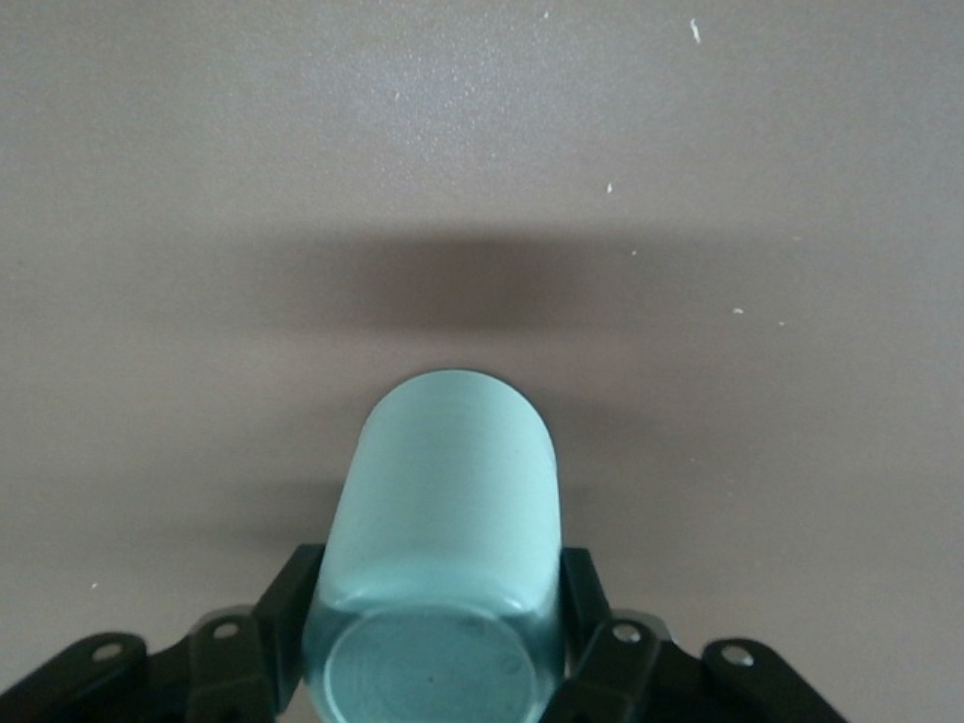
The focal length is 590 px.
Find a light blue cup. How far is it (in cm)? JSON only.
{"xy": [433, 625], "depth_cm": 11.6}
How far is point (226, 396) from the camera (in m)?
0.187
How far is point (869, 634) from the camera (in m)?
0.214
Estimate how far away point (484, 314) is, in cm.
17.8
